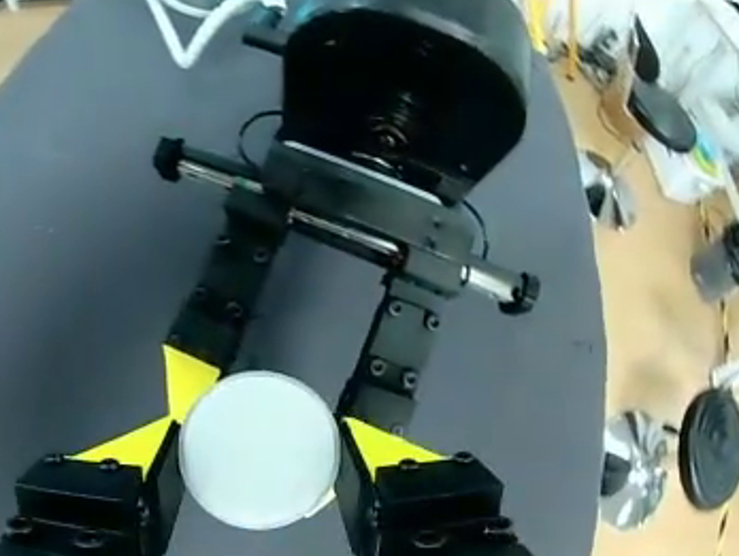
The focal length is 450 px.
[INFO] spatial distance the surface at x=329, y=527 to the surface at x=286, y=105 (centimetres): 25
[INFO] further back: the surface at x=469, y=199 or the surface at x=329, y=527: surface at x=469, y=199
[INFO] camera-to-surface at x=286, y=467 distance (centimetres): 9
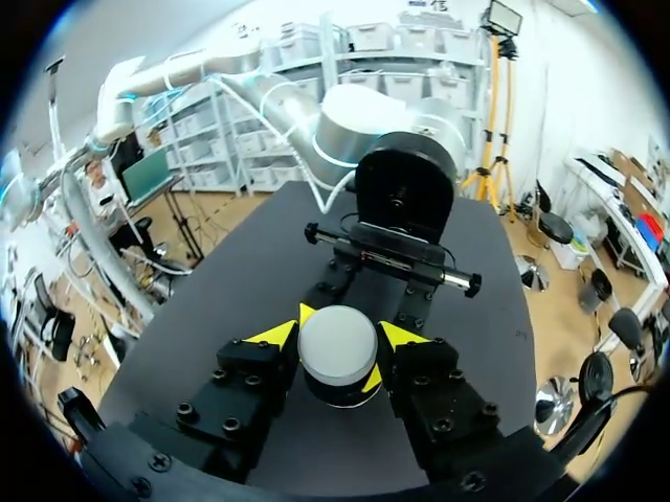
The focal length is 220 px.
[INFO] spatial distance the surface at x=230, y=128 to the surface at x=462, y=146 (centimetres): 260
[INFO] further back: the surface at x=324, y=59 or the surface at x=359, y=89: surface at x=324, y=59
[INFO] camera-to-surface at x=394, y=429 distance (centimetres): 19
